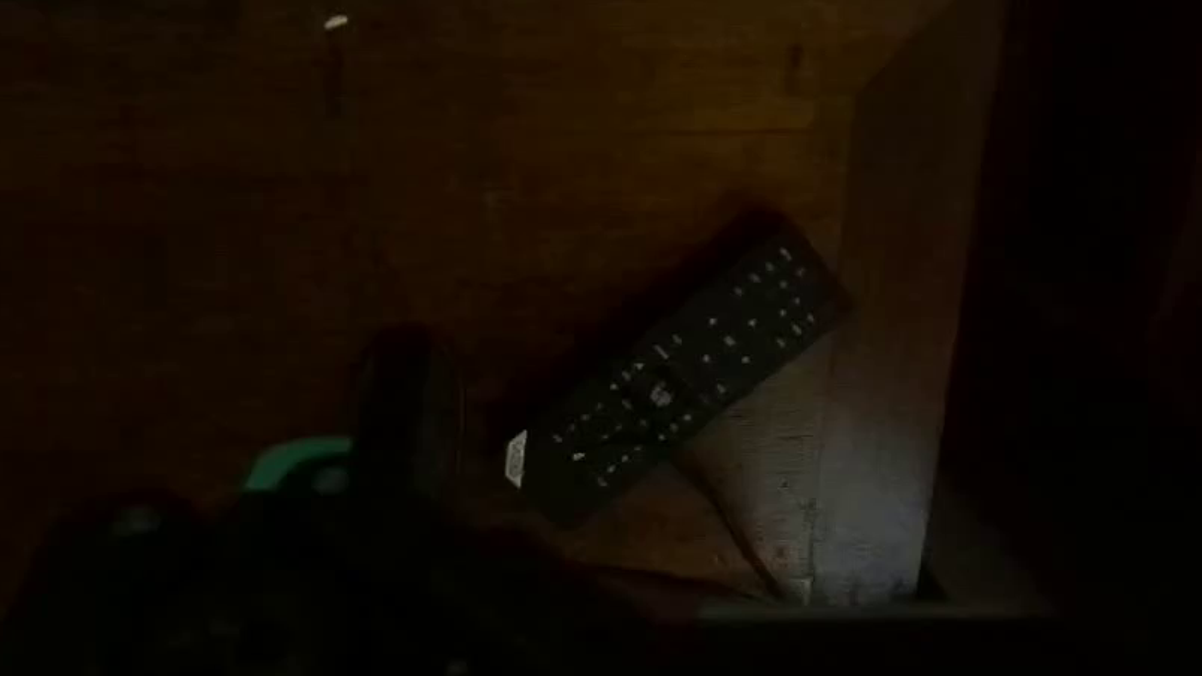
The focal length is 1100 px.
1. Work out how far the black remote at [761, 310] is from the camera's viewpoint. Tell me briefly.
About 45.4 cm.
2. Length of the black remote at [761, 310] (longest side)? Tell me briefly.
It comes to about 16.1 cm.
